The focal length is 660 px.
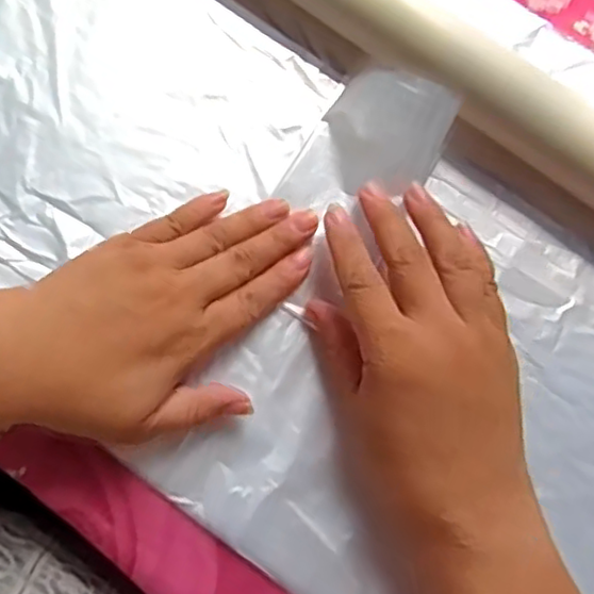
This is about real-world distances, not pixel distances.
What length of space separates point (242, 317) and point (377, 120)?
0.382ft

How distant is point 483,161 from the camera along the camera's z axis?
0.347 m

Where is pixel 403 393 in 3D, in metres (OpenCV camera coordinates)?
(0.039, 0.035, 0.276)

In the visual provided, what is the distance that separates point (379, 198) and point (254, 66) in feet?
0.313

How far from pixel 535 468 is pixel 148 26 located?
28.7 centimetres

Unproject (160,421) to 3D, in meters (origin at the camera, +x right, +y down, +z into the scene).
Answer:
(-0.060, 0.051, 0.288)

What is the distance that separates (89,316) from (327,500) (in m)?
0.137

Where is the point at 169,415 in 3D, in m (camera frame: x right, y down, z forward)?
(-0.057, 0.049, 0.290)

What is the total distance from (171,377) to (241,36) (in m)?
0.177

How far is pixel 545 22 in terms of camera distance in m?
0.356

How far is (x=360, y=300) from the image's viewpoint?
290mm

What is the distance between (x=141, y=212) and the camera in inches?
12.48

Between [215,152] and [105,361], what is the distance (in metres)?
0.118

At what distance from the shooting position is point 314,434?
0.324 metres

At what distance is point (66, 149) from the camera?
1.019ft

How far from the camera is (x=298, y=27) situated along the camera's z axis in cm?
33.4

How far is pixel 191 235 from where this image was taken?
0.303 metres

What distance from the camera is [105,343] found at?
0.273 metres
